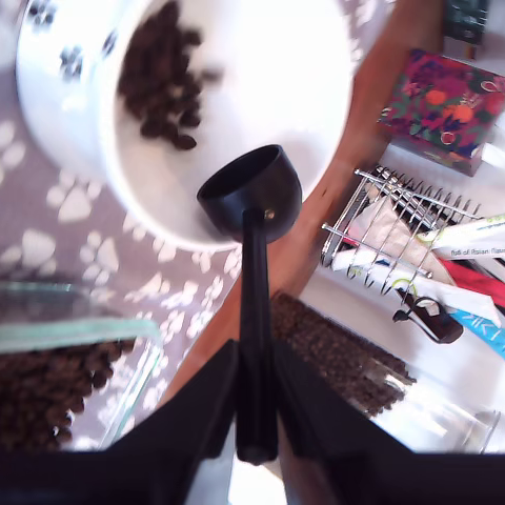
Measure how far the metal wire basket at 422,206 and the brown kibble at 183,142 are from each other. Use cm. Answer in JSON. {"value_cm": 43.5}
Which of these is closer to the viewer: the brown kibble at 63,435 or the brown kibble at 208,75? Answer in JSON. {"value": "brown kibble at 208,75"}
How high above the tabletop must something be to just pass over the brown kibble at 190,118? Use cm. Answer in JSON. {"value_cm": 4.0}
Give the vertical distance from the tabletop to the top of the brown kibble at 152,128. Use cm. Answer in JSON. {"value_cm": 3.7}
